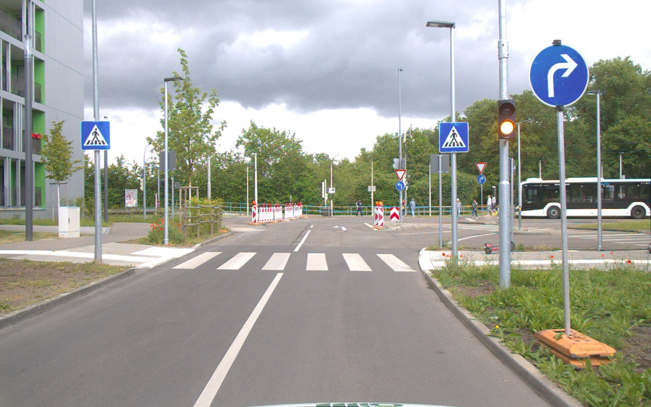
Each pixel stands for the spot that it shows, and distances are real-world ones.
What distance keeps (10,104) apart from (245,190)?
3882 centimetres

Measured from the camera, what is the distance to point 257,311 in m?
7.68

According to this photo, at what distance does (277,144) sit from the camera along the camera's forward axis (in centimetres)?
6990

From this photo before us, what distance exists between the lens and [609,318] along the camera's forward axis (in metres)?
6.70

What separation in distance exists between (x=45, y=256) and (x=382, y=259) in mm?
8233

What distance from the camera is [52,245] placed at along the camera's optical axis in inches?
618

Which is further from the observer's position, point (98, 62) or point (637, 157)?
point (637, 157)

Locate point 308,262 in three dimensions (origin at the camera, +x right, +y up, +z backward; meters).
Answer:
(-0.57, -1.50, -13.82)

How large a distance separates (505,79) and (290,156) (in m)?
59.0

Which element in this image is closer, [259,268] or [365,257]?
[259,268]

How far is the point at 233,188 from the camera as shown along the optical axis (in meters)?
67.6

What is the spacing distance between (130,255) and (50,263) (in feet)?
8.31

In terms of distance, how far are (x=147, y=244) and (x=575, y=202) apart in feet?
115

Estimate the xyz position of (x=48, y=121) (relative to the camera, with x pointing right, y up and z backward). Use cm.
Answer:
(-1644, 433, -3183)

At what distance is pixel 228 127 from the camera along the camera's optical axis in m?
23.3

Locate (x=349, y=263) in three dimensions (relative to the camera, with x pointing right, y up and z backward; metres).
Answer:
(0.46, -1.50, -13.73)

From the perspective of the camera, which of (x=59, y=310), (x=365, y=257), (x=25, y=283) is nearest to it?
(x=59, y=310)

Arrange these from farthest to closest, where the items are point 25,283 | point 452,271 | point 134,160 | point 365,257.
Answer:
point 134,160 → point 365,257 → point 452,271 → point 25,283

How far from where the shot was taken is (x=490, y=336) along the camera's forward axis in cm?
607

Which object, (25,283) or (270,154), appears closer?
(25,283)

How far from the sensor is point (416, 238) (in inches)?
910

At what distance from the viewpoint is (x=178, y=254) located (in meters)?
15.2

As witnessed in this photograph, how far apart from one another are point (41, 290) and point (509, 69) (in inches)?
321
